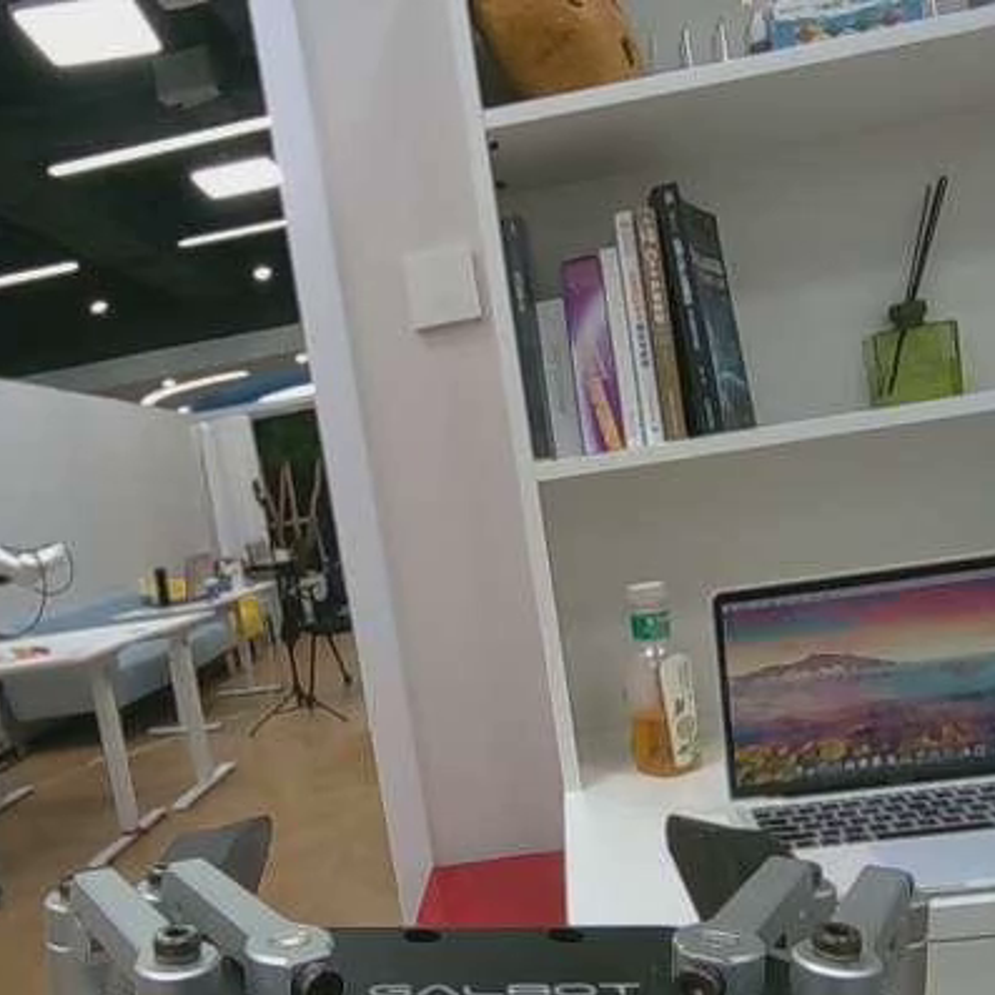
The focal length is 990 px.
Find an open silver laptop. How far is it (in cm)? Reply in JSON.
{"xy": [908, 690], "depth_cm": 85.0}
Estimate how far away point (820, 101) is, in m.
1.019
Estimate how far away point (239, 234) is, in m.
6.060
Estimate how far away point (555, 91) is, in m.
0.984
